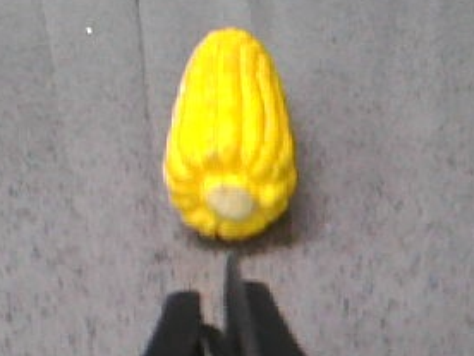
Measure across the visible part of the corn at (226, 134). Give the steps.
Physical size ≈ 4.9 cm
Edges: (167, 140), (290, 128)
Apparent size = √((290 - 167)² + (140 - 128)²) = 124 px
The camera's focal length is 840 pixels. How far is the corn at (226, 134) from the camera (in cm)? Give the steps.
Distance from the camera = focal length × physical size / apparent size = 840 × 4.9 / 124 = 33.2 cm
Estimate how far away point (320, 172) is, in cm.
37.8
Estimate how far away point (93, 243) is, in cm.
33.3
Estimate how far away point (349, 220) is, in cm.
34.0
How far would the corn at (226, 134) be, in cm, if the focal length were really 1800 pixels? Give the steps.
Distance from the camera = focal length × physical size / apparent size = 1800 × 4.9 / 124 = 71.1 cm
